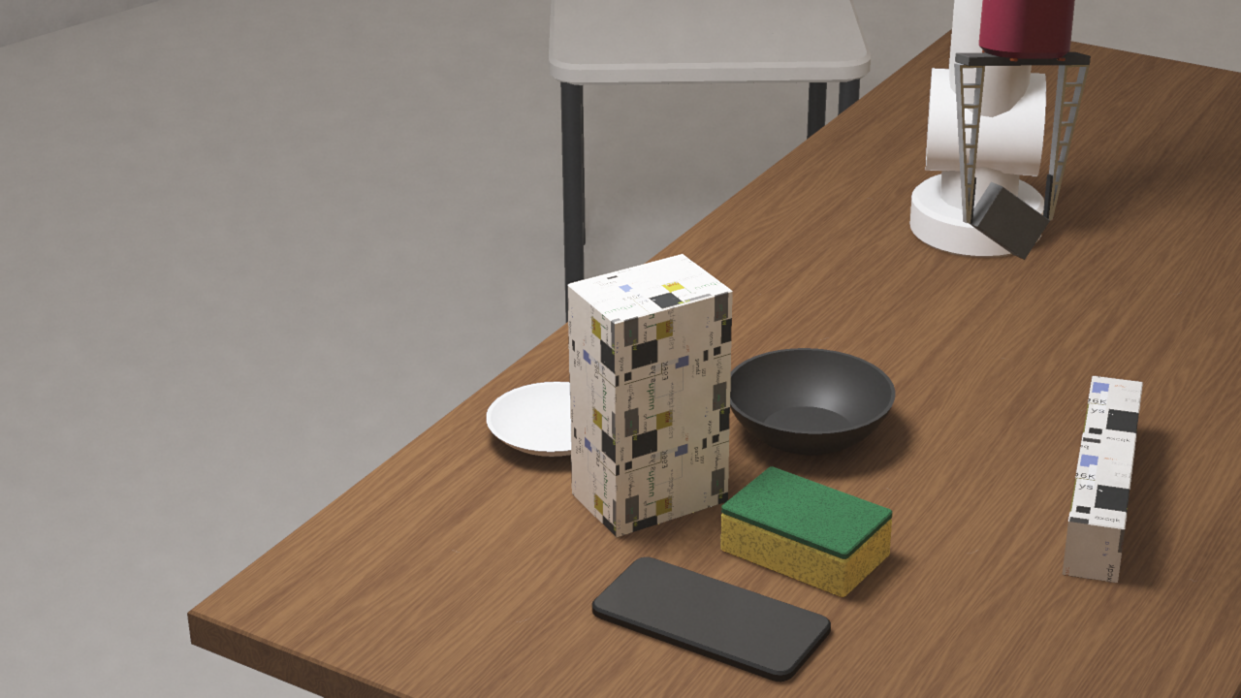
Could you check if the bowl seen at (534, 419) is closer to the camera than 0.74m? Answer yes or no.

No

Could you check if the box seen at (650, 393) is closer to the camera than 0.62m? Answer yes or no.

No

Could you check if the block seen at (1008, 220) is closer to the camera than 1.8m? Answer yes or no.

Yes

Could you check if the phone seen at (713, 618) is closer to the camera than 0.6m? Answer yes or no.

No

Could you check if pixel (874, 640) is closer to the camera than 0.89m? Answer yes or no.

No

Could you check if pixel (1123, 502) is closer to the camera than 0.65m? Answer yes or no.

No

